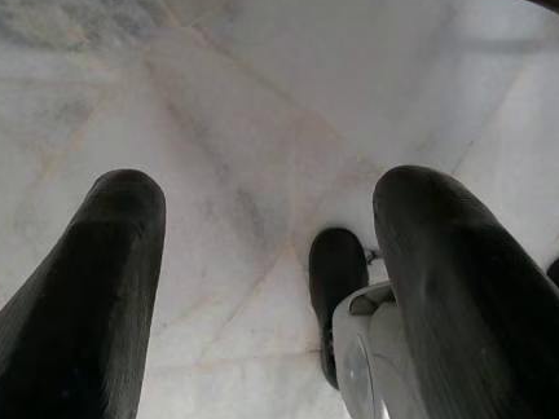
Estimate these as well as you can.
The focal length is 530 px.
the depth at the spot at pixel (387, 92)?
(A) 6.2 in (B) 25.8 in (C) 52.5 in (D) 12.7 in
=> B
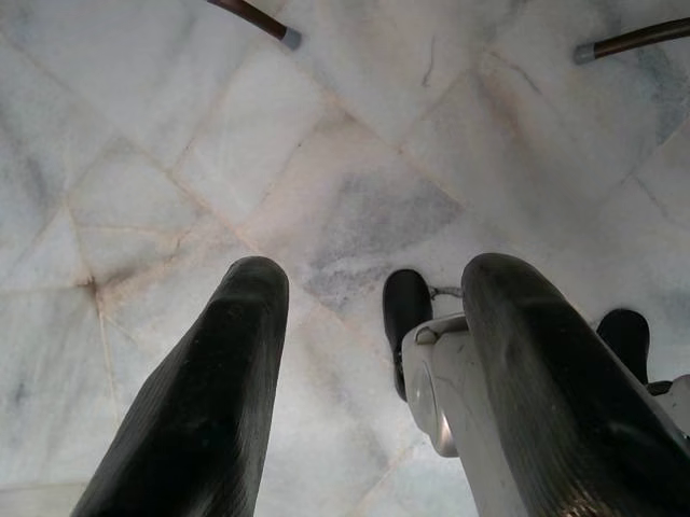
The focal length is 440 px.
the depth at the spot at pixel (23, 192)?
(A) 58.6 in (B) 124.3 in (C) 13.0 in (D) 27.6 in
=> D
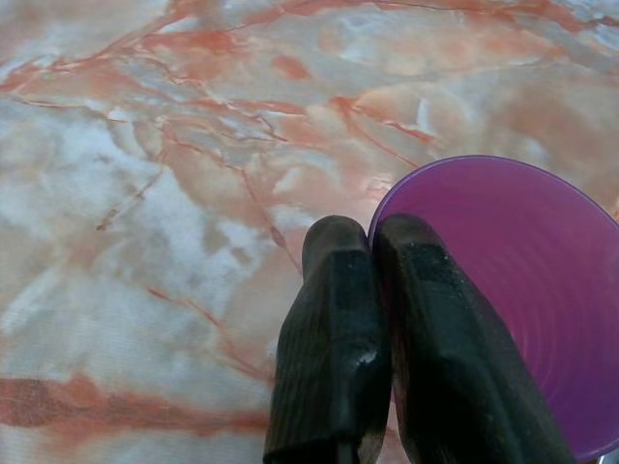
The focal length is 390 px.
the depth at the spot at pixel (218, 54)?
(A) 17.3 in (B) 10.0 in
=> B
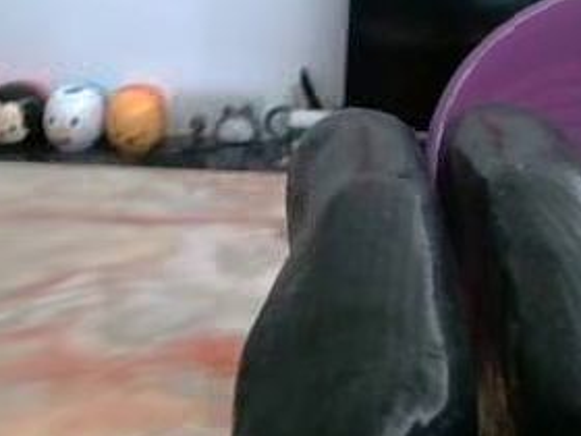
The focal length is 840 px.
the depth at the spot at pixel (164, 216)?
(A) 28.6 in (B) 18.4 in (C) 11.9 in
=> A
